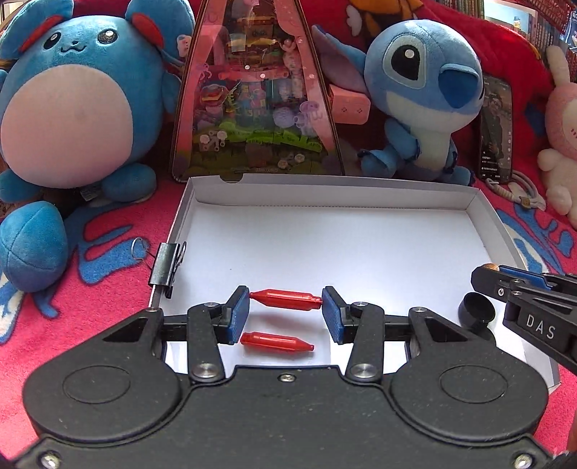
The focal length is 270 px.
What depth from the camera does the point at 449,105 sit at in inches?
7.90

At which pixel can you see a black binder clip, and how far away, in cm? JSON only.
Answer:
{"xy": [168, 265], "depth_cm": 16.1}

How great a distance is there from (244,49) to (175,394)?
0.770ft

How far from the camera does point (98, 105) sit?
16.5 centimetres

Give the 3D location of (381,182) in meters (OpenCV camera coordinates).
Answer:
(0.087, -0.042, 0.236)

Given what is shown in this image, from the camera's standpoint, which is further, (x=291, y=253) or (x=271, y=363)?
(x=291, y=253)

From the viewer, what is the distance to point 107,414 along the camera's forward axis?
36mm

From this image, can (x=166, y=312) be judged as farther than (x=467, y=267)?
No

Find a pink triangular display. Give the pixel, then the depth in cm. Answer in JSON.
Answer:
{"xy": [252, 90], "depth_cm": 21.9}

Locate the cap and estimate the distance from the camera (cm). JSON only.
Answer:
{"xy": [477, 310], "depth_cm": 17.0}

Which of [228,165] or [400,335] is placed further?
[228,165]

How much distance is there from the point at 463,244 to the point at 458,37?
0.693ft

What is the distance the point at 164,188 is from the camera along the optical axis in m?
0.263

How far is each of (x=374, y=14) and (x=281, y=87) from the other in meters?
0.166

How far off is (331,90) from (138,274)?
24.8 cm

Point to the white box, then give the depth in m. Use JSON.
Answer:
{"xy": [325, 188], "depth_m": 0.238}

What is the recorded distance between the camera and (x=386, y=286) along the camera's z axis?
198 mm

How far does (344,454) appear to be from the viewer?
0.035 meters

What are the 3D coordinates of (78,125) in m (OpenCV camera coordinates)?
(-0.174, -0.086, 0.162)

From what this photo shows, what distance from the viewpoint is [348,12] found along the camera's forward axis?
0.234 metres

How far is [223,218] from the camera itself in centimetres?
23.1
